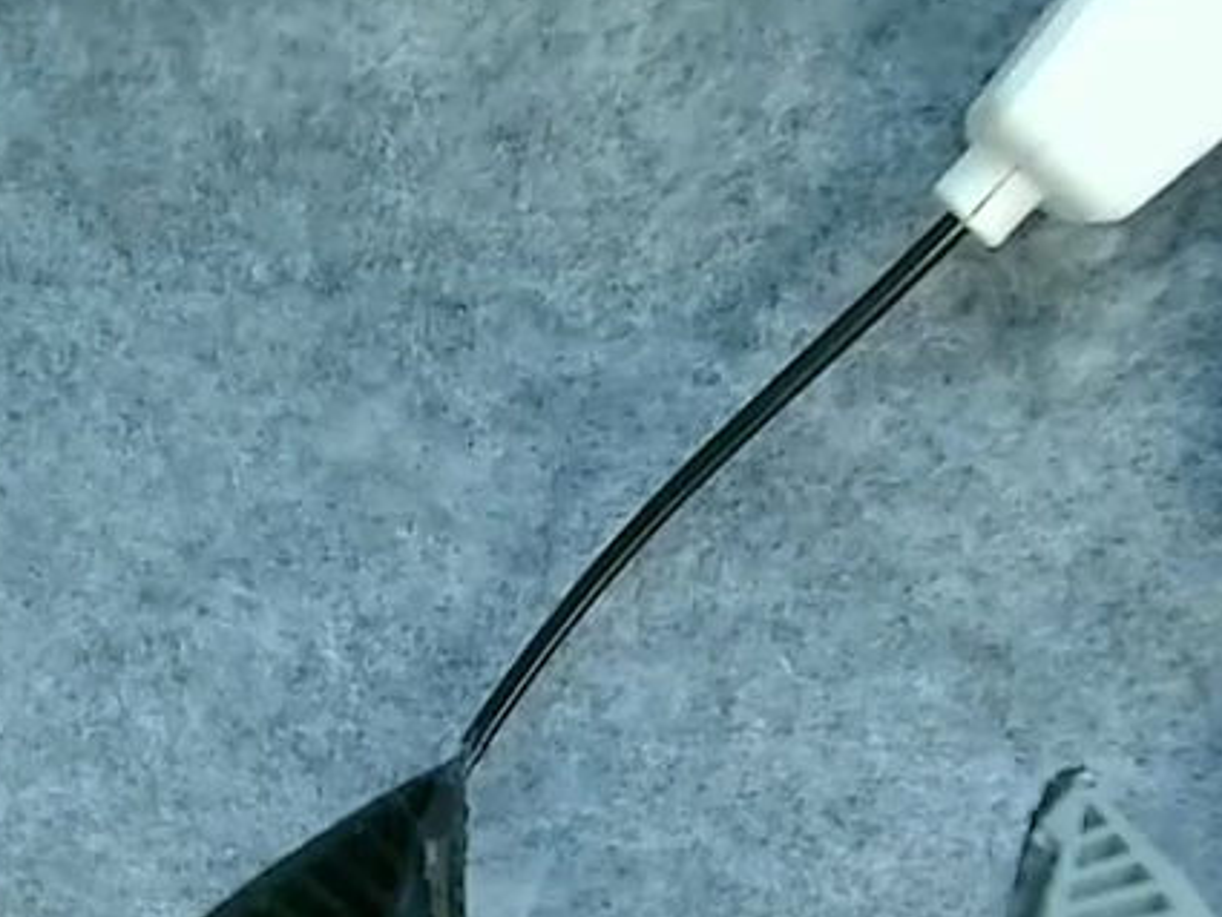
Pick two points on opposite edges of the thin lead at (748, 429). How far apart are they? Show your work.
Real size ≈ 9.4 cm
Edges: (461, 743), (945, 216)
Apparent size = √((945 - 461)² + (743 - 216)²) = 716 px
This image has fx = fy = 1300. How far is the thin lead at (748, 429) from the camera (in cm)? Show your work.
Depth = focal length × real size / apparent size = 1300 × 9.4 / 716 = 17.1 cm
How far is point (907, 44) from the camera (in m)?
0.162
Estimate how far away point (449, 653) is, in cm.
19.3
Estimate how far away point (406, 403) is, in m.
0.188
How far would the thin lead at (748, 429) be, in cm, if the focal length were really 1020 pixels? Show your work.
Depth = focal length × real size / apparent size = 1020 × 9.4 / 716 = 13.4 cm
